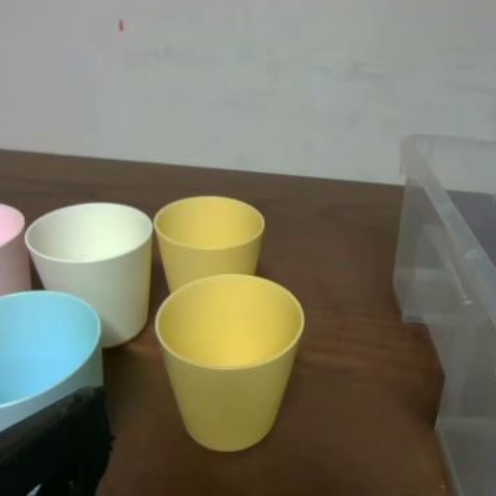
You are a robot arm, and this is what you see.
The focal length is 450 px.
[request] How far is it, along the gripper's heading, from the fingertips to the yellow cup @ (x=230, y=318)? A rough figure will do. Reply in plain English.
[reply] 16 cm in the pointing direction.
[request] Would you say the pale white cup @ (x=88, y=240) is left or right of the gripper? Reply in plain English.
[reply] It's left for the pale white cup @ (x=88, y=240).
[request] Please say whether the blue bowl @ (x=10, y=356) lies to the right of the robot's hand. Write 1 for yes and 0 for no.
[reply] 0
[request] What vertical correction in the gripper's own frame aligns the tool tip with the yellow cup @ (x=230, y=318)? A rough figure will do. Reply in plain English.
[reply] The TCP, moving up or down in the gripper frame to center on the yellow cup @ (x=230, y=318), needs to go 9 cm down.
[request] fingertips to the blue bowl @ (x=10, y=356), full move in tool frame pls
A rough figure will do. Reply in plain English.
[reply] Measured from the fingertips in the gripper frame, the blue bowl @ (x=10, y=356) lies 16 cm left, 8 cm down and 12 cm forward.
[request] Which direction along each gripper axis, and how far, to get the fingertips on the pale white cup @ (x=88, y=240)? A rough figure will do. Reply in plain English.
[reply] Go 16 cm left, 7 cm down and 22 cm forward.
